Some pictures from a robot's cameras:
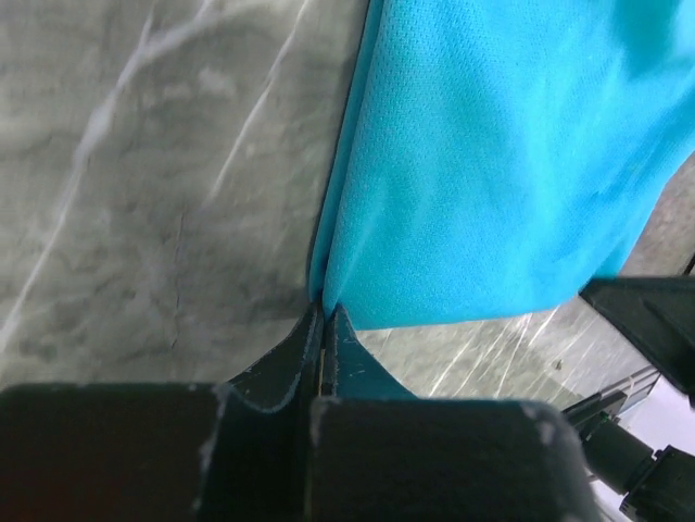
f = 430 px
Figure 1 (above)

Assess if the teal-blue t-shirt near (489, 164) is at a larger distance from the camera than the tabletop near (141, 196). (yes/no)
Yes.
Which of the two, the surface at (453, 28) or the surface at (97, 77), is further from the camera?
The surface at (453, 28) is the farther one.
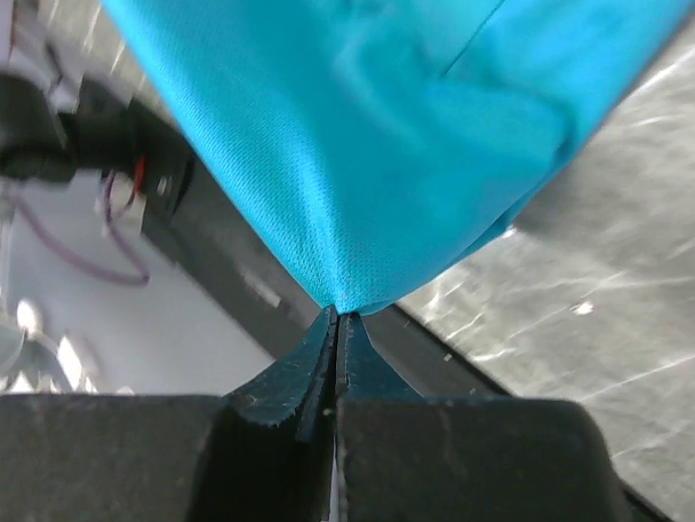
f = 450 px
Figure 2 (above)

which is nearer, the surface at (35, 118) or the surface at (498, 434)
Going with the surface at (498, 434).
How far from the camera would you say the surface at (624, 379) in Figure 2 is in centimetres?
I'd estimate 24.6 cm.
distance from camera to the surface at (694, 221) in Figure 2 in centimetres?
It's about 21.6 cm away.
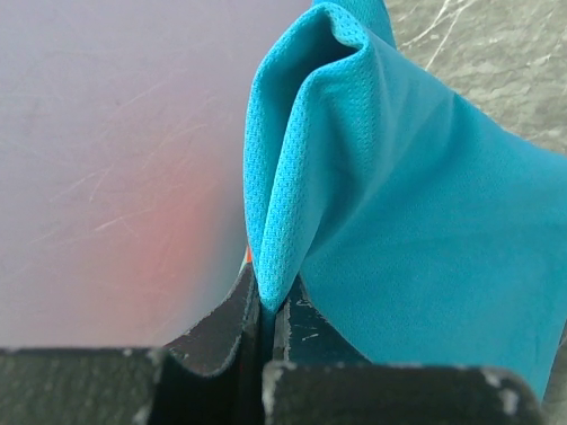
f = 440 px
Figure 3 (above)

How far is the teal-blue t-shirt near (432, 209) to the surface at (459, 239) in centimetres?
Approximately 2.3 cm.
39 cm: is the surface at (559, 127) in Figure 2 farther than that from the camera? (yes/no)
No.
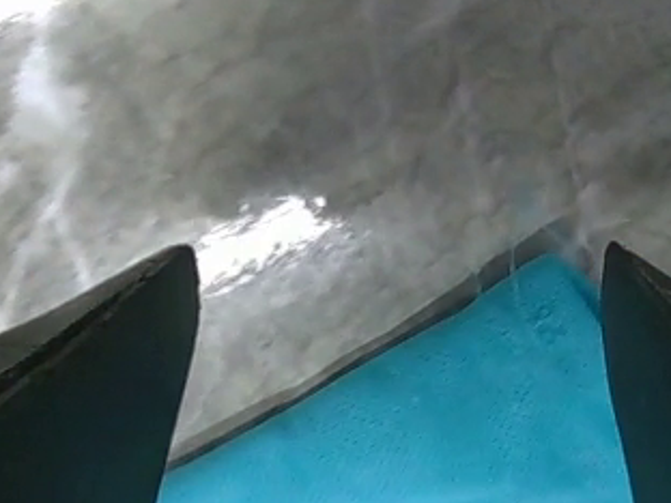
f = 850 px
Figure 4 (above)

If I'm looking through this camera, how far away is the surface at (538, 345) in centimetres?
17.7 cm.
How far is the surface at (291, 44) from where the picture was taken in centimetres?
Roughly 15.0 cm.
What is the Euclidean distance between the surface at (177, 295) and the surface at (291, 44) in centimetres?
About 4.8 cm.
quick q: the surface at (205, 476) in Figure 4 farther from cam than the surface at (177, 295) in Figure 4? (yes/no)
Yes.
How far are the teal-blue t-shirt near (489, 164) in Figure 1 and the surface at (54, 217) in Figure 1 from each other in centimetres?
Straight line: 13.4 cm.
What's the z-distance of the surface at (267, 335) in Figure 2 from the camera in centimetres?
Close to 40.1 cm.
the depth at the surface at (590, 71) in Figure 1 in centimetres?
About 16.4 cm from the camera.
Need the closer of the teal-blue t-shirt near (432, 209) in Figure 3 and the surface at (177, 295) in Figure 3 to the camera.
The teal-blue t-shirt near (432, 209) in Figure 3 is the nearer one.
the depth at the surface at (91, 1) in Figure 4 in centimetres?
Looks like 14.8 cm.
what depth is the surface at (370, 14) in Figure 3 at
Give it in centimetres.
It's 15.1 cm away.
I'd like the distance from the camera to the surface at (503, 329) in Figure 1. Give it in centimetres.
I'd estimate 25.6 cm.
